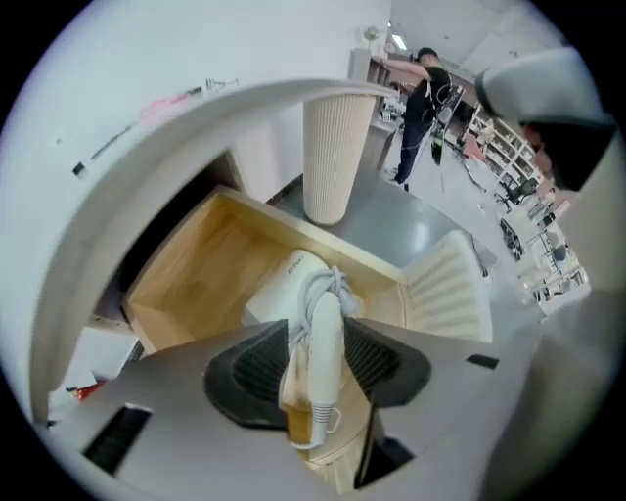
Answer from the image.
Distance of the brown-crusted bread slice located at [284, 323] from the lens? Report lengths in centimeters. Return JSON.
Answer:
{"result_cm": null}
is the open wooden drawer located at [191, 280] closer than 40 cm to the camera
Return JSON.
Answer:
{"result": true}
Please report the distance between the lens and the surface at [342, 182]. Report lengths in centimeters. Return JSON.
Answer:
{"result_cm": 67.3}
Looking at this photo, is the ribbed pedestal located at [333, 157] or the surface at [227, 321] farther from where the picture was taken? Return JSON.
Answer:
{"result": "ribbed pedestal located at [333, 157]"}
